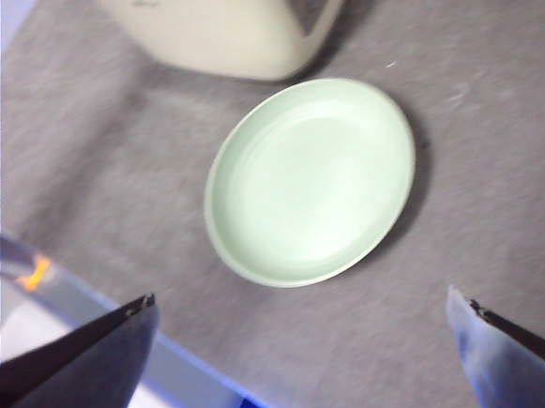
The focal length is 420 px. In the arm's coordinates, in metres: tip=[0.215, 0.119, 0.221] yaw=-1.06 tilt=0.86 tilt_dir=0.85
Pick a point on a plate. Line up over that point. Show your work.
Plate: pixel (310, 184)
Where the gripper would land: (407, 370)
Error right in the image: about -0.072 m
Error up in the image: about 0.165 m
Image right, in the arm's axes = (cos(yaw), sin(yaw)) = (cos(-1.06), sin(-1.06)) = (0.489, -0.872)
Image up, in the arm's axes = (-sin(yaw), cos(yaw)) = (0.872, 0.489)
Move = error right * image right + error up * image up = -0.072 * (0.489, -0.872) + 0.165 * (0.872, 0.489) = (0.109, 0.143) m
Target = tip + move = (0.215, 0.119) + (0.109, 0.143) = (0.324, 0.262) m
Distance to move = sqrt(0.109^2 + 0.143^2) = 0.180 m
Lined up before moving (within 0.02 m)? 0.180 >= 0.02, so no
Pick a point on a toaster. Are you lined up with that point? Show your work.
Toaster: pixel (226, 37)
Where the gripper would land: (407, 370)
Error right in the image: about -0.125 m
Error up in the image: about 0.287 m
Image right, in the arm's axes = (cos(yaw), sin(yaw)) = (cos(-1.06), sin(-1.06)) = (0.489, -0.872)
Image up, in the arm's axes = (-sin(yaw), cos(yaw)) = (0.872, 0.489)
Move = error right * image right + error up * image up = -0.125 * (0.489, -0.872) + 0.287 * (0.872, 0.489) = (0.189, 0.249) m
Target = tip + move = (0.215, 0.119) + (0.189, 0.249) = (0.404, 0.368) m
Distance to move = sqrt(0.189^2 + 0.249^2) = 0.313 m
Lined up (within 0.02 m)? 0.313 >= 0.02, so no
